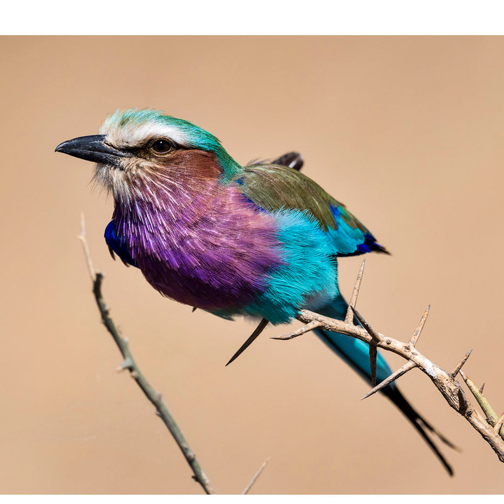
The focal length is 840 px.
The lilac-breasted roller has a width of 4.1 in.
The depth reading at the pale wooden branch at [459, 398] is 15.6 in.
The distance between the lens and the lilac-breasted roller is 18.6 in.
